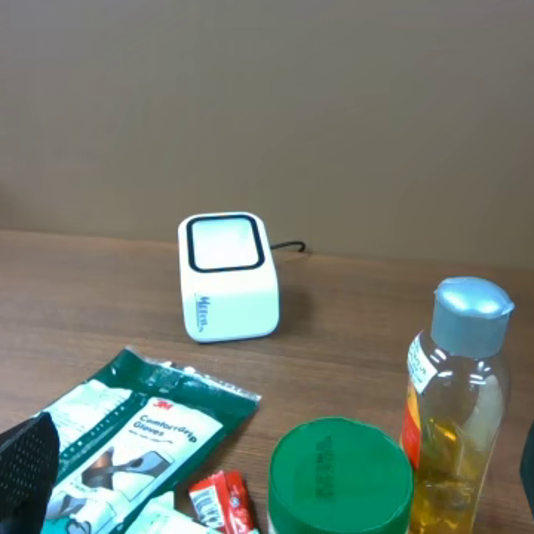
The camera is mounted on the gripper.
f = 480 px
Is the thin red packet located at (217, 494) at a distance of less than 400 millimetres from the tips of the gripper fingers? Yes.
